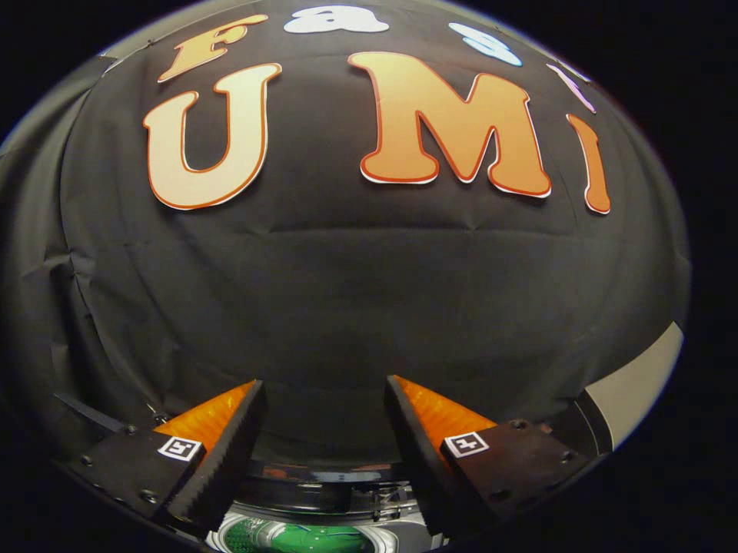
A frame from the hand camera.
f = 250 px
Guess how far the spot at pixel (x=355, y=297) is from the lens.
Options: 387 millimetres | 95 millimetres | 191 millimetres | 47 millimetres
387 millimetres
Which is closer to where the photo was taken from, the spot at pixel (x=274, y=370) or the spot at pixel (x=529, y=233)?
Options: the spot at pixel (x=274, y=370) | the spot at pixel (x=529, y=233)
the spot at pixel (x=529, y=233)
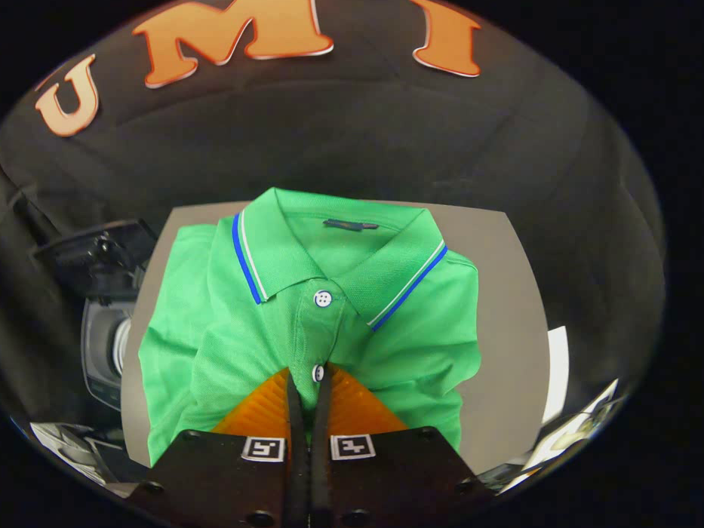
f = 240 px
Guess how far the spot at pixel (x=330, y=141) is from the lens.
Options: 498 millimetres | 354 millimetres | 252 millimetres
498 millimetres
Which is closer to where the photo was taken from, the spot at pixel (x=189, y=136) or the spot at pixel (x=382, y=437)?
Options: the spot at pixel (x=382, y=437) | the spot at pixel (x=189, y=136)
the spot at pixel (x=382, y=437)
